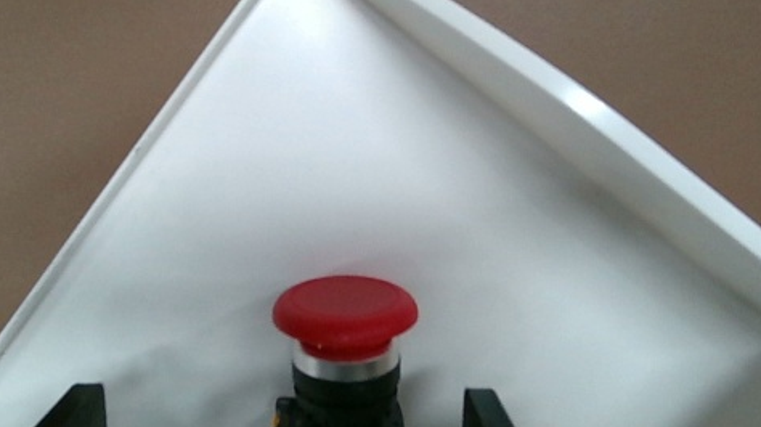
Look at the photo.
The gripper-frame move from the fingertips to the small red-capped push button is 1 cm right, 2 cm up and 0 cm forward.
